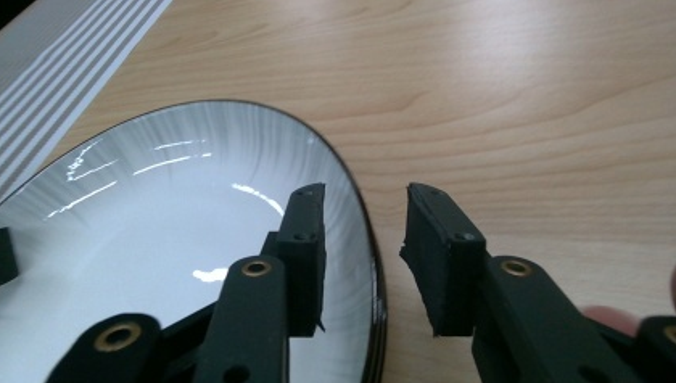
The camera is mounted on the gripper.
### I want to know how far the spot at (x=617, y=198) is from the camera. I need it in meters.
around 0.134 metres

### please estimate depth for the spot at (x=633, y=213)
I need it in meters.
around 0.130 metres

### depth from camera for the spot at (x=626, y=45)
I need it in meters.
around 0.173 metres

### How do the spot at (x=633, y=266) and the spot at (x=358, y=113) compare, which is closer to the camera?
the spot at (x=633, y=266)

